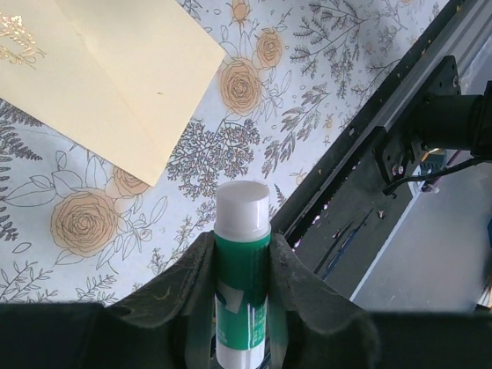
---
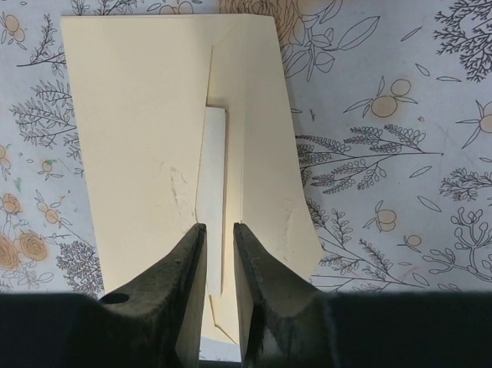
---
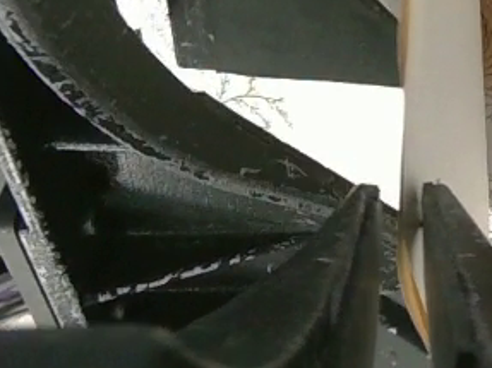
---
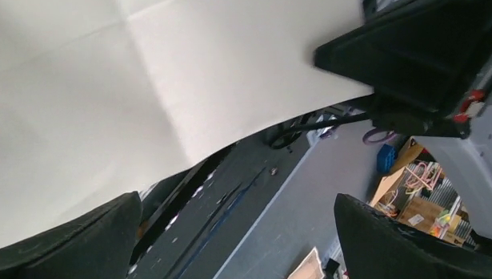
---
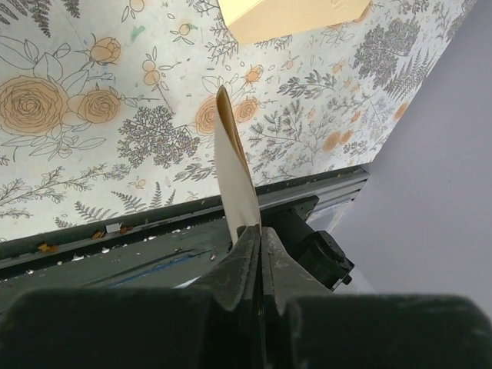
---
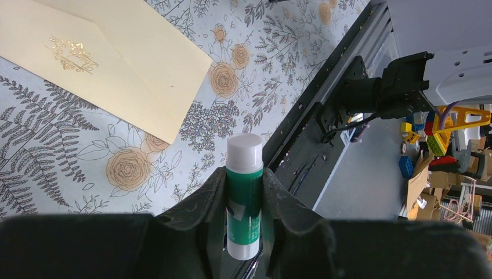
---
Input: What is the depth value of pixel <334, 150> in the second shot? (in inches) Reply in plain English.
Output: Measured from the camera, pixel <334, 150> in the second shot is 7.7 inches away.
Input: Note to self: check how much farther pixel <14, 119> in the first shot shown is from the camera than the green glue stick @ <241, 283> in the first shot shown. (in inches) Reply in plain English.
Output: Behind the green glue stick @ <241, 283> in the first shot shown, at a greater camera distance, sits pixel <14, 119> in the first shot shown, by 2.7 inches.
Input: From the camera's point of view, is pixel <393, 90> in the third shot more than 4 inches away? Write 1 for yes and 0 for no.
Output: 1
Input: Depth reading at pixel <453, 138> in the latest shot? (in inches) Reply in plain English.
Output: The estimated depth of pixel <453, 138> in the latest shot from the camera is 46.3 inches.
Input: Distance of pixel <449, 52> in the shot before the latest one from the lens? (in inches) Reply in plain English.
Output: The camera is separated from pixel <449, 52> in the shot before the latest one by 23.7 inches.
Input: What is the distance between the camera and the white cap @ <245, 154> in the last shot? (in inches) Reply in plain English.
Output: The white cap @ <245, 154> in the last shot sits 4.7 inches from the camera.
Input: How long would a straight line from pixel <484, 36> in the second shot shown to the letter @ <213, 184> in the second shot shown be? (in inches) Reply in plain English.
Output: Measured in 3D, the distance from pixel <484, 36> in the second shot shown to the letter @ <213, 184> in the second shot shown is 5.8 inches.
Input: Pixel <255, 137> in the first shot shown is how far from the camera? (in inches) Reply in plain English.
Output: The camera is separated from pixel <255, 137> in the first shot shown by 12.0 inches.
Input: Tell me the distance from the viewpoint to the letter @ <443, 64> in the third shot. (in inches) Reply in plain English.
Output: Measured from the camera, the letter @ <443, 64> in the third shot is 6.4 inches away.
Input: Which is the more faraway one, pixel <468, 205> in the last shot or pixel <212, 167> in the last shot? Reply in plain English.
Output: Between pixel <468, 205> in the last shot and pixel <212, 167> in the last shot, the greater distance from the camera belongs to pixel <468, 205> in the last shot.
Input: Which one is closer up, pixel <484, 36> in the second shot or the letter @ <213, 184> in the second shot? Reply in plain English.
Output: Out of pixel <484, 36> in the second shot and the letter @ <213, 184> in the second shot, closest to the camera is pixel <484, 36> in the second shot.
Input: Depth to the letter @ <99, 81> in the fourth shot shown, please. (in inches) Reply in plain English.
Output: In camera coordinates, the letter @ <99, 81> in the fourth shot shown has a depth of 7.8 inches.
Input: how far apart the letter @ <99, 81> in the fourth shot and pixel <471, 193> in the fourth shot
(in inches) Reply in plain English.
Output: The distance from the letter @ <99, 81> in the fourth shot to pixel <471, 193> in the fourth shot is 15.3 inches.
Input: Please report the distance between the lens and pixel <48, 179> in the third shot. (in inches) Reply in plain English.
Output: From where the picture was taken, pixel <48, 179> in the third shot is about 5.3 inches away.
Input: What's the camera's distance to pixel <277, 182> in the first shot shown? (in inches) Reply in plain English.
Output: From the lens, pixel <277, 182> in the first shot shown is about 12.9 inches away.
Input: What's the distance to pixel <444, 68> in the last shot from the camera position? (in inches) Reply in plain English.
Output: The distance from the camera to pixel <444, 68> in the last shot is 13.1 inches.
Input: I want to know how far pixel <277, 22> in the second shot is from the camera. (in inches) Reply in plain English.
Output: Pixel <277, 22> in the second shot lies at roughly 7.0 inches from the camera.
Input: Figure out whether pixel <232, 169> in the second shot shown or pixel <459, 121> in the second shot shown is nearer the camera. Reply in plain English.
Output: When pixel <459, 121> in the second shot shown and pixel <232, 169> in the second shot shown are compared by distance to the camera, the closer is pixel <459, 121> in the second shot shown.
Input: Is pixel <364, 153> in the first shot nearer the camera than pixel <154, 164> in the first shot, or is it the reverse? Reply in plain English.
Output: Depth-wise, of pixel <364, 153> in the first shot and pixel <154, 164> in the first shot, the nearer is pixel <154, 164> in the first shot.
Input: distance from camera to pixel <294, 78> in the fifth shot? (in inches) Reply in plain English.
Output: The distance from the camera to pixel <294, 78> in the fifth shot is 14.1 inches.
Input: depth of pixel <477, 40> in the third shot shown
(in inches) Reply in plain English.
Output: The depth of pixel <477, 40> in the third shot shown is 7.0 inches.
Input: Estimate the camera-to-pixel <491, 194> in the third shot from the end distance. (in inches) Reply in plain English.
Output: The camera sees pixel <491, 194> in the third shot from the end at a depth of 14.1 inches.
